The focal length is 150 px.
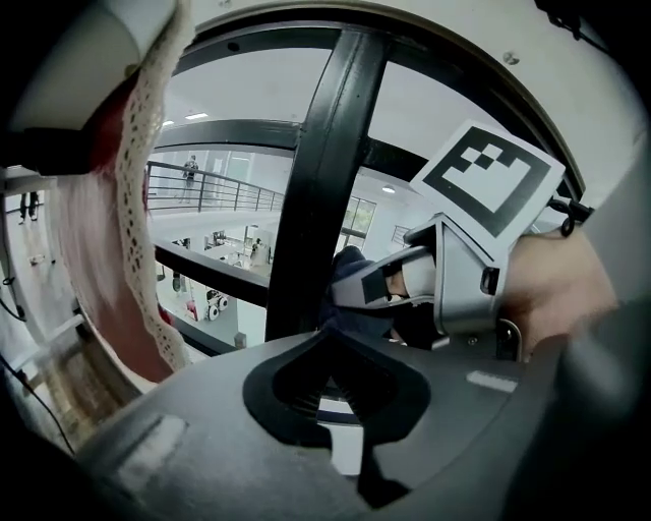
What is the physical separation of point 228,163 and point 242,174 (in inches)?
29.59

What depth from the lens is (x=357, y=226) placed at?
25.981 ft

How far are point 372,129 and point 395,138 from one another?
704 millimetres

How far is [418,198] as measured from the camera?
18.851ft

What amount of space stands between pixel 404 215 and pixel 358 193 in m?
2.501

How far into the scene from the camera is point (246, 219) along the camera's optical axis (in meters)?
4.358

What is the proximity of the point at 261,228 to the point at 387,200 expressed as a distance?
662.7cm

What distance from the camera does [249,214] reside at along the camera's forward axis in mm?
4451

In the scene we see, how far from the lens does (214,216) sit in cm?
297.3

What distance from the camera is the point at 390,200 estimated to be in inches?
287.81

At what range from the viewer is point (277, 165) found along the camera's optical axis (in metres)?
5.682

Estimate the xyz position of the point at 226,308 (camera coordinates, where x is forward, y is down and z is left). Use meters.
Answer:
(3.898, 1.561, 3.018)

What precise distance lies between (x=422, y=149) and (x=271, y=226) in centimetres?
722.8

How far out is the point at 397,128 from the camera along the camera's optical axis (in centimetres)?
319.1

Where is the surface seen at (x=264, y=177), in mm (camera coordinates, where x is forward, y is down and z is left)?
(5282, -3002, 2459)

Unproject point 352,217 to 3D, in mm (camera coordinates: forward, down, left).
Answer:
(7794, -2002, -1204)

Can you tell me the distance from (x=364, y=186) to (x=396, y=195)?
1574 millimetres

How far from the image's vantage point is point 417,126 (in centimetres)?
282.7
